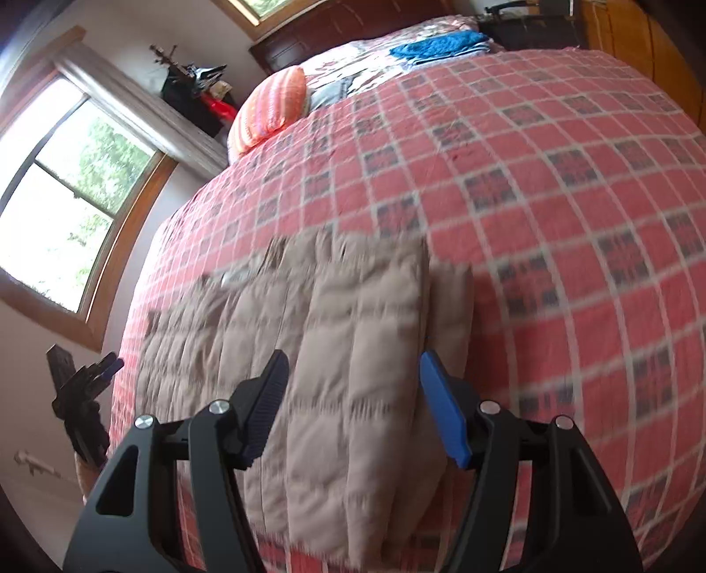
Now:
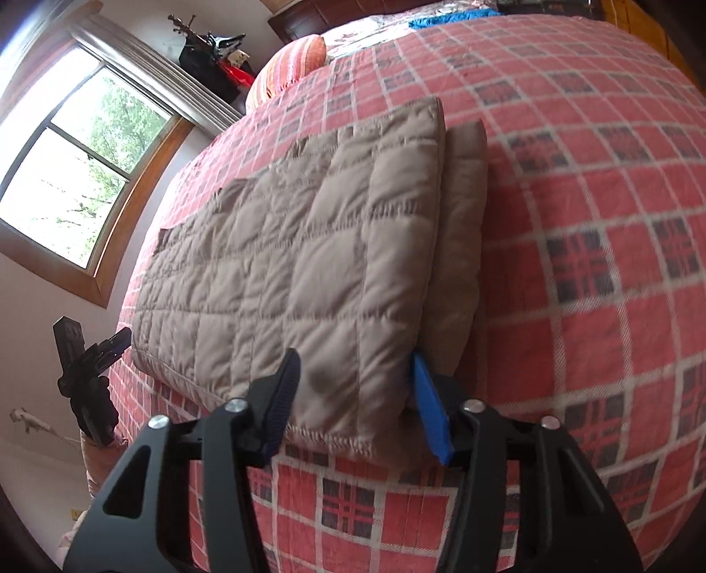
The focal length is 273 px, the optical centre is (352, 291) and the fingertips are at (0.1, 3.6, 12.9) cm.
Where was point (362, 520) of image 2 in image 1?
out of view
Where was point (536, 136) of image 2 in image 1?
[529, 262]
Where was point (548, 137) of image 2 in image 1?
[542, 263]
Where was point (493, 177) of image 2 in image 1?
[478, 324]
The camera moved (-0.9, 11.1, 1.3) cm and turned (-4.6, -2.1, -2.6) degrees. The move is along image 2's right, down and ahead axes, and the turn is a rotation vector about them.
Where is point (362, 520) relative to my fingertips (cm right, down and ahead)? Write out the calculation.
Match in image 1: out of view, so can't triangulate
Depth ≈ 14.7 cm
Right of the camera ≈ 0.8 cm
Down from the camera ≈ 16.8 cm
From the fingertips = (right, down, depth) − fingertips = (0.8, 16.8, 14.7) − (0.1, 3.6, 12.9) = (0.7, 13.2, 1.8) cm
Between the fingers? no
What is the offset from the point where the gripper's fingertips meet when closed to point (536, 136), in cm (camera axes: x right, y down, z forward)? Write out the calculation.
Match in image 1: (529, 262)
Lens distortion: too large to triangulate
Depth ≈ 18.1 cm
Right of the camera ≈ 17.3 cm
Down from the camera ≈ -14.6 cm
From the fingertips = (right, down, depth) − fingertips = (17.3, -14.6, 18.1) − (0.1, 3.6, 12.9) = (17.2, -18.2, 5.2) cm
Between the fingers? no
